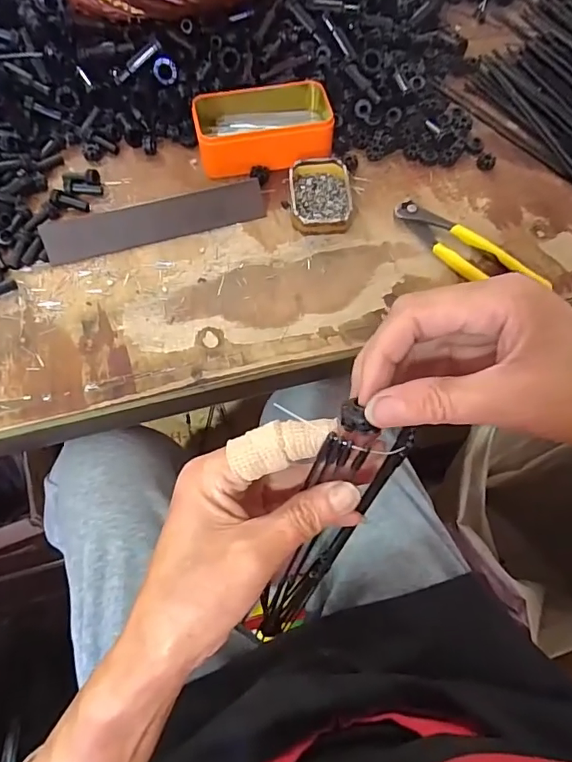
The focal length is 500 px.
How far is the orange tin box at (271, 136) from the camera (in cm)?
53.7
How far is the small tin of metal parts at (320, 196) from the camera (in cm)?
51.3
